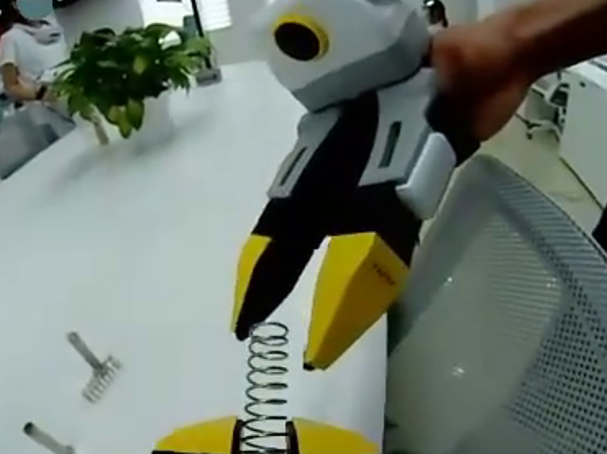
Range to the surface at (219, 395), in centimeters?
It's about 26 centimeters away.
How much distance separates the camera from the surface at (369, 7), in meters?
0.12 meters from the camera.
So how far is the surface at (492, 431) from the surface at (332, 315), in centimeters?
Roughly 19 centimeters in a straight line.
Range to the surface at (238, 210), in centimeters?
About 49 centimeters from the camera.
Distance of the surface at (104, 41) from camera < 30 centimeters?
no
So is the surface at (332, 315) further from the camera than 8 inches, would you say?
no
